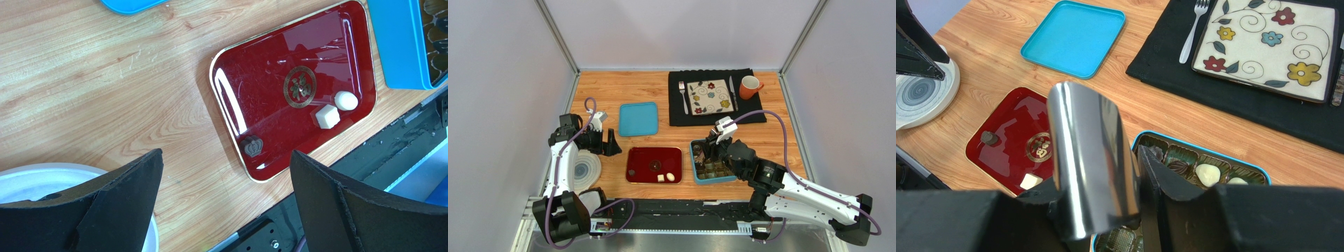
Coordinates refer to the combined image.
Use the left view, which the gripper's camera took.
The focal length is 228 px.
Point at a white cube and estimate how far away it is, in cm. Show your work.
Position in the image: (326, 116)
Endpoints: (317, 121), (338, 112)
Apparent size = sqrt((338 - 317)^2 + (121 - 112)^2) = 23 px
Real size: about 3.0 cm
Depth = focal length * real size / apparent size = 228 * 3.0 / 23 = 29.7 cm
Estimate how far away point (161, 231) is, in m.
0.262
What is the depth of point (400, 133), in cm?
41.4
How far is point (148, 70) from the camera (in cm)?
22.5
